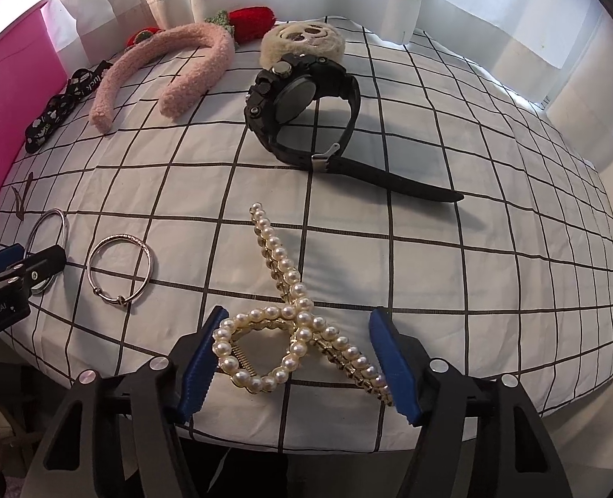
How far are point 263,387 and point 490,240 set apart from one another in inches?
6.08

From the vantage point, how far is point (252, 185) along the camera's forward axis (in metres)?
0.147

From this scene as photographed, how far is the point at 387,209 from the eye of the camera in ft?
0.472

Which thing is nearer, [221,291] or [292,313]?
[292,313]

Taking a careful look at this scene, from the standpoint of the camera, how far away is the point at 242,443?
100 mm

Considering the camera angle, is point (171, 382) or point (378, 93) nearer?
point (171, 382)

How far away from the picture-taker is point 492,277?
0.130 metres

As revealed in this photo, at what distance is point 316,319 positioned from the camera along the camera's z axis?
97 mm

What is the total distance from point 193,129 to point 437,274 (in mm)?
185

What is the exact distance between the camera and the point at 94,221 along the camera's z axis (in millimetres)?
137

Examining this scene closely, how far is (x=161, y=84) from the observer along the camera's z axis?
0.613ft

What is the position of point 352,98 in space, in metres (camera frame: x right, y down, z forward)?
(0.027, -0.086, 0.132)

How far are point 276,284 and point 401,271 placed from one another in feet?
0.214

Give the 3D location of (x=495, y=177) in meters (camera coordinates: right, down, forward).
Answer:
(0.144, -0.055, 0.156)

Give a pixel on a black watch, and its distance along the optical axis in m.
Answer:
(297, 106), 0.146 m

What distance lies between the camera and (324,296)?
12.6 centimetres

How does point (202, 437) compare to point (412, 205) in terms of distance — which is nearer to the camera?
point (202, 437)

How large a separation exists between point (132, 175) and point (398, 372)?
19.3 cm
